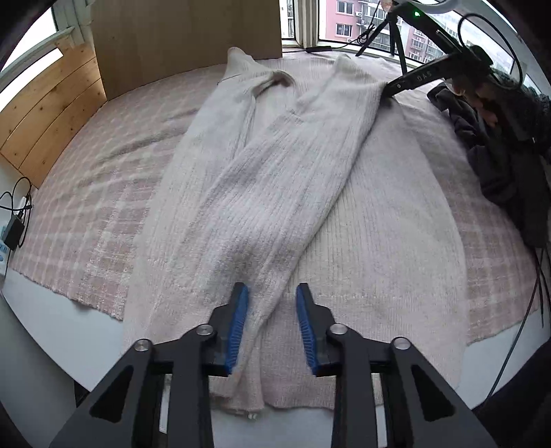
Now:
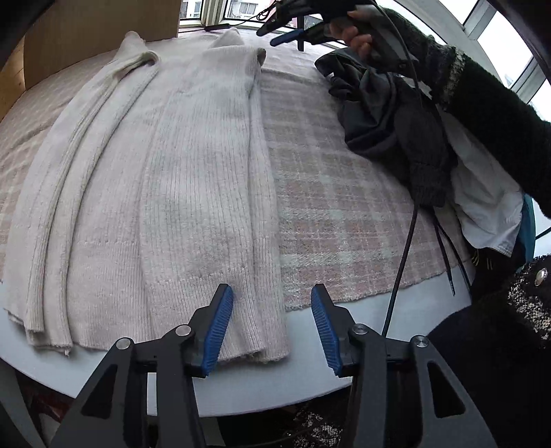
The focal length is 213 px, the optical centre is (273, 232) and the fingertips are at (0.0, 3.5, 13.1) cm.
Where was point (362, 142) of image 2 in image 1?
[494, 190]
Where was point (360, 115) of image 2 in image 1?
[489, 161]
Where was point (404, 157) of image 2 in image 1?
[521, 202]
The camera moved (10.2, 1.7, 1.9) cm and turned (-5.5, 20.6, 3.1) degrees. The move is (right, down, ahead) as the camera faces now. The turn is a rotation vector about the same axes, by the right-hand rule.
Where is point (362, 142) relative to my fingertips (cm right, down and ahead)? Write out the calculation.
In image 1: (494, 190)
Lens distortion: too large to triangulate
Estimated depth ~ 21.0 cm
Right of the camera ~ 10.1 cm
Down from the camera ~ -10.1 cm
From the fingertips = (right, down, depth) - fingertips = (10.1, -10.1, 21.0) - (0.0, 3.5, 13.1) = (10.1, -13.6, 7.9) cm
Between the fingers? no
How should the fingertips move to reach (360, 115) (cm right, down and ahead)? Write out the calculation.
In image 1: (489, 161)
Lens distortion: too large to triangulate
Estimated depth ~ 21.2 cm
Right of the camera ~ 10.5 cm
Down from the camera ~ -14.0 cm
From the fingertips = (right, down, depth) - fingertips = (10.5, -14.0, 21.2) - (0.0, 3.5, 13.1) = (10.5, -17.5, 8.1) cm
Between the fingers? no
